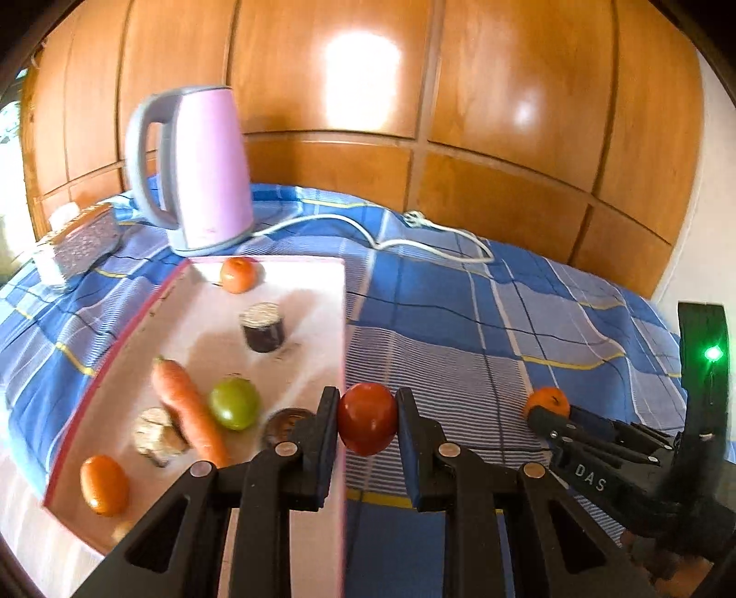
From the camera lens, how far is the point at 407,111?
38.9cm

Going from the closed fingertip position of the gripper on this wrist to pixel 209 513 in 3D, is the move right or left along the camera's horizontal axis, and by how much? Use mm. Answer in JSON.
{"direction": "left", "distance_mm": 40}

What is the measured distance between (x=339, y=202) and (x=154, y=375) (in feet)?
1.437

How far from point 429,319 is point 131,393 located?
287 millimetres

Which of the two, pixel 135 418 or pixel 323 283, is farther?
pixel 323 283

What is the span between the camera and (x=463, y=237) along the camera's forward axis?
45.4cm

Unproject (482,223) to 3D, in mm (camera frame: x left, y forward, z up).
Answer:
(-230, 498, 190)

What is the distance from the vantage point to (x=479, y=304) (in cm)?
32.3

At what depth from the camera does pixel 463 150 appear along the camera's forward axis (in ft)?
1.384

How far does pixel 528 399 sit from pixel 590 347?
0.192 metres

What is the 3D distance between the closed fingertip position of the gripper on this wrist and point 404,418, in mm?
36

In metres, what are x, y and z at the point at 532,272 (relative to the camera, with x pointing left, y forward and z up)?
(-0.286, 0.417, 0.083)

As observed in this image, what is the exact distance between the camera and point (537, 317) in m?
0.318

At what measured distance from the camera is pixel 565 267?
0.468 meters

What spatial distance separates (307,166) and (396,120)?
188 mm

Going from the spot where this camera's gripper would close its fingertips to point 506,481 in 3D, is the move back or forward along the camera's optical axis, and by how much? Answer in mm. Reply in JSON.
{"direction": "back", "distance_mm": 66}

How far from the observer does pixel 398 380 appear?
215 millimetres

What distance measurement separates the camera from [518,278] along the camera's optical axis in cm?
38.7

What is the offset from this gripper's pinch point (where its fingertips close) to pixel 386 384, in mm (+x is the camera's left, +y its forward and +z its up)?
(-16, 81, -14)

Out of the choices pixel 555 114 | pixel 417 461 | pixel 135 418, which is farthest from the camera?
pixel 555 114

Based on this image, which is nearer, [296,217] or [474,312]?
[474,312]

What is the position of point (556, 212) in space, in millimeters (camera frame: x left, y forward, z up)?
(-390, 451, 221)

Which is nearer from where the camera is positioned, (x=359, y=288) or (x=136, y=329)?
(x=136, y=329)

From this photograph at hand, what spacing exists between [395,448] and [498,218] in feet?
1.604

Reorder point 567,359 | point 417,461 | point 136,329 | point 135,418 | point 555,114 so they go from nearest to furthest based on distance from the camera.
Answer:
point 417,461
point 135,418
point 136,329
point 567,359
point 555,114

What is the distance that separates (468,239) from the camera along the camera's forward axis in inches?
17.79

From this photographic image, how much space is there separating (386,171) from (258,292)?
34.0 centimetres
